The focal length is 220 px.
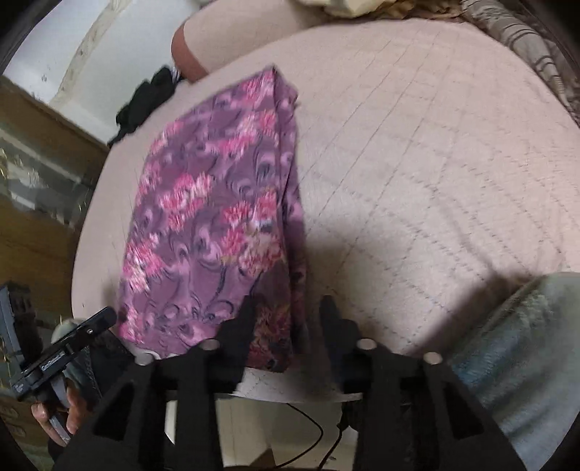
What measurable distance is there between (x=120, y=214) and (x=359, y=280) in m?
0.499

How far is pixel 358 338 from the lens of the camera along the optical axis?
3.11 inches

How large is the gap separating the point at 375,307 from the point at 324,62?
0.362 m

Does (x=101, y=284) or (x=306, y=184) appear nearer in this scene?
(x=306, y=184)

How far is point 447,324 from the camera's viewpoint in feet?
0.384

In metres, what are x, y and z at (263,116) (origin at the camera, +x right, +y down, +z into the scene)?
(-0.026, -0.128, 0.205)

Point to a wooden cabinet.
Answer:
(36, 163)

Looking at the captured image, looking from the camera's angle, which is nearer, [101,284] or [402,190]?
[402,190]

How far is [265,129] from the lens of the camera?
196mm

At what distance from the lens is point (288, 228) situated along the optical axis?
18.1cm

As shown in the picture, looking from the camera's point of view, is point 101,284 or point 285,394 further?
point 101,284

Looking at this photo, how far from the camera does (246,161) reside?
0.190 meters

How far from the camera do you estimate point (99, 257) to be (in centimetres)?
39.4

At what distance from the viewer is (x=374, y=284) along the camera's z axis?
5.91 inches

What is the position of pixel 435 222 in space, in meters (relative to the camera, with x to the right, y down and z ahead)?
(0.112, -0.014, 0.142)

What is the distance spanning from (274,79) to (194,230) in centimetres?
20.4

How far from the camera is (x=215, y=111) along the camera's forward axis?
0.238m

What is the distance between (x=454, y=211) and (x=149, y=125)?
0.783 metres
